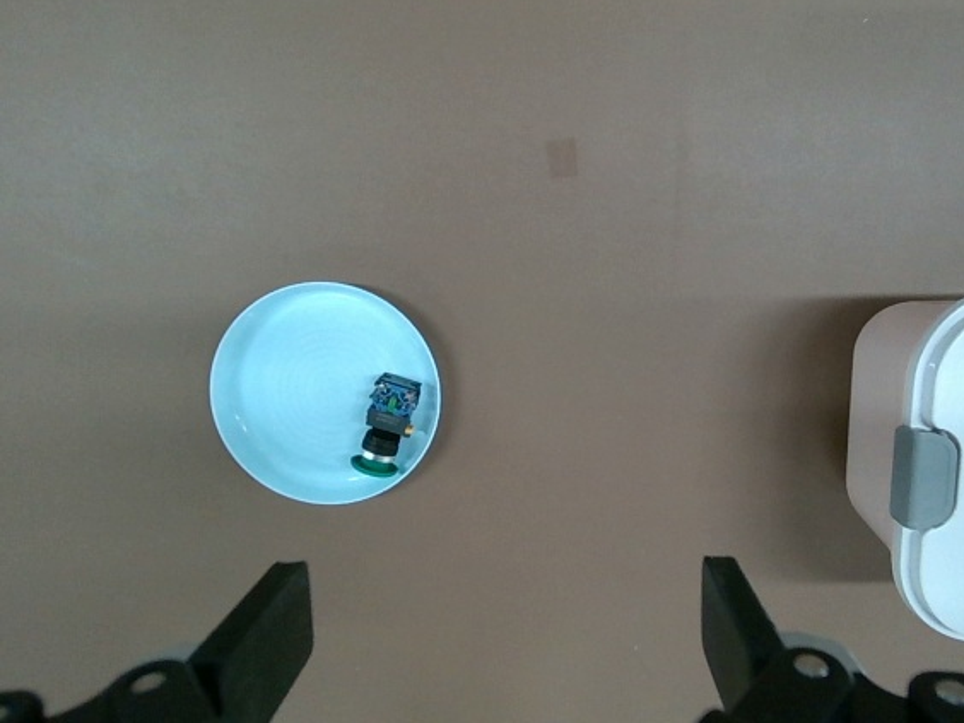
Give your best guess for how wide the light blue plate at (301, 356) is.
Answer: I'd estimate 18.4 cm.
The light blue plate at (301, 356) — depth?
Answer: It's roughly 54.4 cm from the lens.
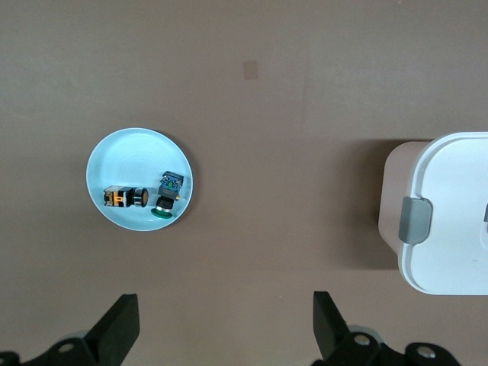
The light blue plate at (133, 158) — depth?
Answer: It's roughly 52.1 cm from the lens.
